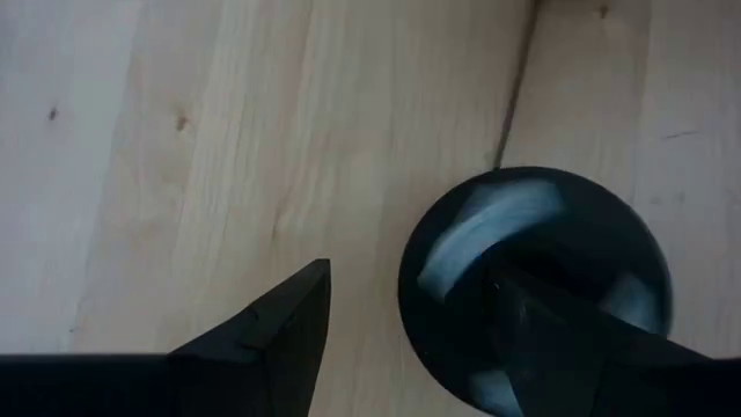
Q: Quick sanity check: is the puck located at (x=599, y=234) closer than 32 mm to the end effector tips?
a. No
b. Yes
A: a. No
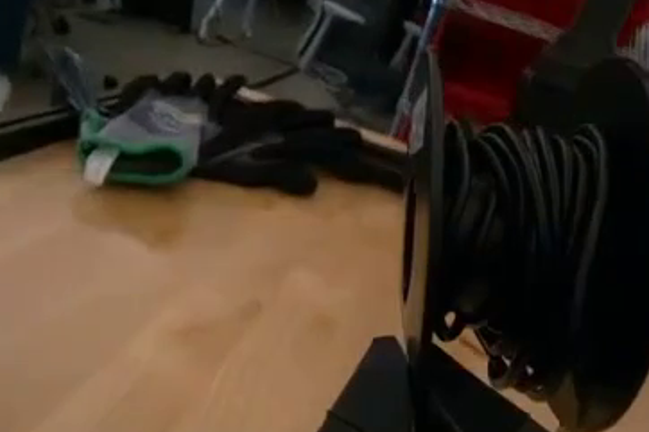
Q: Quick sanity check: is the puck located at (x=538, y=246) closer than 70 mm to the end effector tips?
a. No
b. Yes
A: b. Yes
